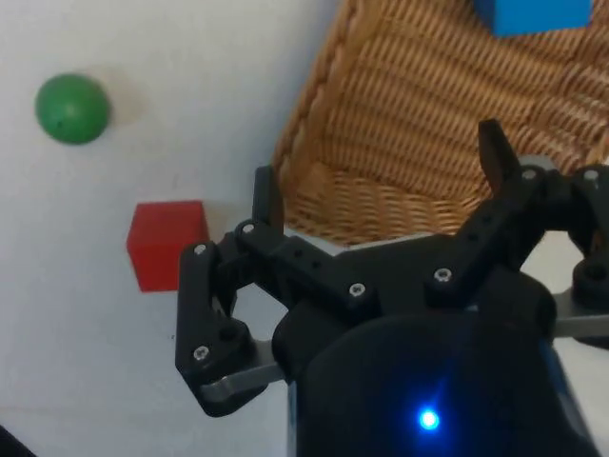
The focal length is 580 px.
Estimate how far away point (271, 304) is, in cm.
51.6
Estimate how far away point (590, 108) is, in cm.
35.9
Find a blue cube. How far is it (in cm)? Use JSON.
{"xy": [508, 18], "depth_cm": 29.6}
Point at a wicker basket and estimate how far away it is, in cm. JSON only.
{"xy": [375, 162], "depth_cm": 40.9}
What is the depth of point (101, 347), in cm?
54.3
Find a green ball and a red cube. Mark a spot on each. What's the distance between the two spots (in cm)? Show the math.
Green ball: pixel (72, 105), depth ≈ 34.8 cm
Red cube: pixel (164, 228), depth ≈ 41.5 cm
Offset in the image plane ≈ 8.1 cm
Depth offset = 41.5 − 34.8 = 6.7 cm
Straight-line distance = √(offset in the image plane² + depth offset²) = √(8.1² + 6.7²) = 10.5 cm
